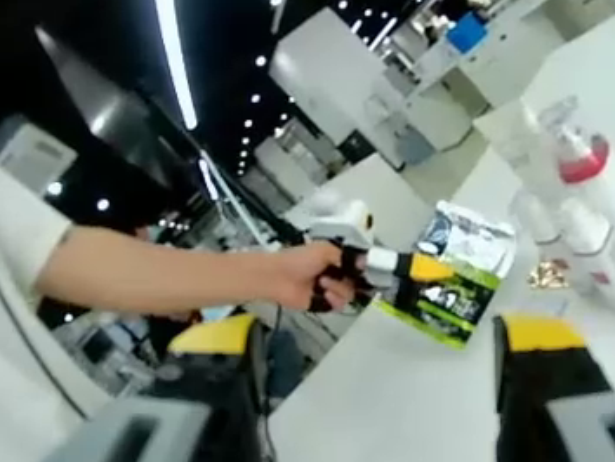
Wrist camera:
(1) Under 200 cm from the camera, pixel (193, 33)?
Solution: Nope
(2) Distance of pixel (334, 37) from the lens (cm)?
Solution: 442.5 cm
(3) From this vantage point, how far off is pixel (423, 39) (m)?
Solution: 4.238 m
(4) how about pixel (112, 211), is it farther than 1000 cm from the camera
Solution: Nope
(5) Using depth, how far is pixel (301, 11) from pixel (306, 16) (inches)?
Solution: 8.9 in
